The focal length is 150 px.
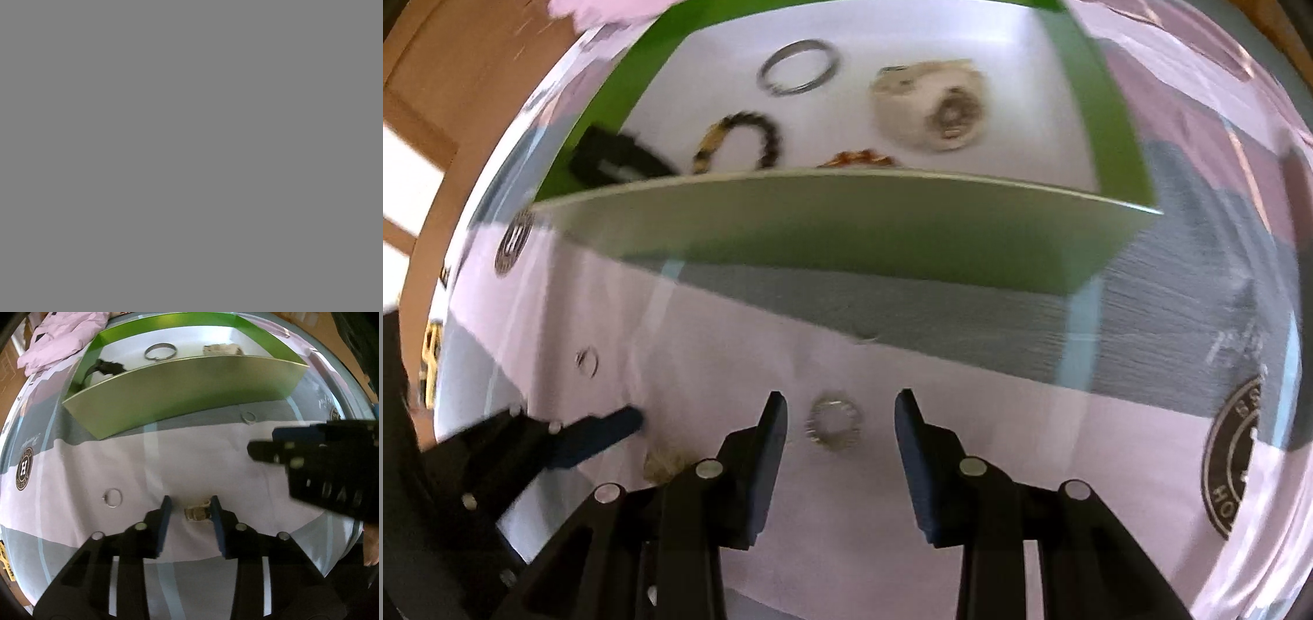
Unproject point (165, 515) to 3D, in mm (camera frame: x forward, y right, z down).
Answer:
(98, -17, 37)

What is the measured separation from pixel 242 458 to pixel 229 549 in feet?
0.321

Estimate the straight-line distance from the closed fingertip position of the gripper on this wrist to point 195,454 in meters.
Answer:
0.044

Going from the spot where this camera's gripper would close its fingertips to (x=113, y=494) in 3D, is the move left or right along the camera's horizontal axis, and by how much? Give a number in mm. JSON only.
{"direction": "left", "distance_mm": 74}

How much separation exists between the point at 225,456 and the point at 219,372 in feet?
0.264

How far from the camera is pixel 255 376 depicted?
0.393 ft

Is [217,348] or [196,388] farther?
[217,348]

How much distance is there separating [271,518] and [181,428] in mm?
132

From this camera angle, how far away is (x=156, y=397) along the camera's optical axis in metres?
0.120

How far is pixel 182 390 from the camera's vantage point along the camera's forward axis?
0.120 m

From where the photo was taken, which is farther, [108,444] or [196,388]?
[108,444]

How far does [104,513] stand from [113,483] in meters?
0.033

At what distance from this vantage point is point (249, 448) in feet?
0.400

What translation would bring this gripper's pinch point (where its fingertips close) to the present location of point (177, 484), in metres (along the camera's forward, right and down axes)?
(0.001, -0.011, -0.015)

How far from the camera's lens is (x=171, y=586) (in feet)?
0.318

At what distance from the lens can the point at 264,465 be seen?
0.138 meters

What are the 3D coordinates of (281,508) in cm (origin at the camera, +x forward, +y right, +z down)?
(12.3, 9.4, 4.7)

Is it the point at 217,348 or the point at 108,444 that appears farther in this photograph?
the point at 217,348

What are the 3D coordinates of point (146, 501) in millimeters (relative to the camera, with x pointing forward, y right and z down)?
(125, -39, 36)

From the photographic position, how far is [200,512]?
11.4 centimetres

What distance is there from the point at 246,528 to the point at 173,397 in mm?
122

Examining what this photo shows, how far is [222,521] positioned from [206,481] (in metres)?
0.052

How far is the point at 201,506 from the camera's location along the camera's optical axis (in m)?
0.117

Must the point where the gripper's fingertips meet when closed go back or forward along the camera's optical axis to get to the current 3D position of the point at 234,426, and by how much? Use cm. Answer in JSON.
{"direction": "forward", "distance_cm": 2.3}

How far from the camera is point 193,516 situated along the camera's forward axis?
0.115m
